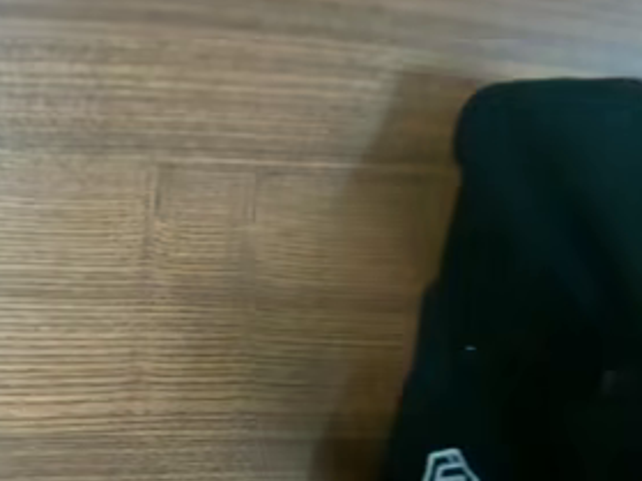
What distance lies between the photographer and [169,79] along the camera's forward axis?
264 mm

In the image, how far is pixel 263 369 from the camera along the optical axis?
0.29m

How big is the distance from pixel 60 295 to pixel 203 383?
6.2cm

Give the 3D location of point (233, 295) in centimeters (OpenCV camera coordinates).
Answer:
(-3.3, 2.1, 27.9)

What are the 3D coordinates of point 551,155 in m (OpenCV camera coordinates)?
(0.077, -0.028, 0.262)

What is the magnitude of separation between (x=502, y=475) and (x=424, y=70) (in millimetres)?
154

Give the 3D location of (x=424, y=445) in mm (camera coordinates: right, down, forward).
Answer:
(38, 77, 277)

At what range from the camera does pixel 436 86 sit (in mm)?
296

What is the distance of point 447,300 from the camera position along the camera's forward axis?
0.941 ft

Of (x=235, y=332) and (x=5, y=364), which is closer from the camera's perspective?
(x=5, y=364)

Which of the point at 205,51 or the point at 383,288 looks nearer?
the point at 205,51

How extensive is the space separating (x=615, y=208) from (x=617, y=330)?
0.139 feet

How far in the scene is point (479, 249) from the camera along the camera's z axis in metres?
0.28

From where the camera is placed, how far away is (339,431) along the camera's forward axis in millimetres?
299

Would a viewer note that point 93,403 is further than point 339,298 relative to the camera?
No

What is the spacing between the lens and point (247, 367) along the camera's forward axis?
0.931 ft

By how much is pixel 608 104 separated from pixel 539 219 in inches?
1.79

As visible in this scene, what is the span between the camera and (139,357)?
27.0 centimetres

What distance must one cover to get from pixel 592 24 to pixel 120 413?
24.0cm

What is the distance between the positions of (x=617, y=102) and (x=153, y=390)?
0.635ft

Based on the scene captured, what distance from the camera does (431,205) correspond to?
30.1cm
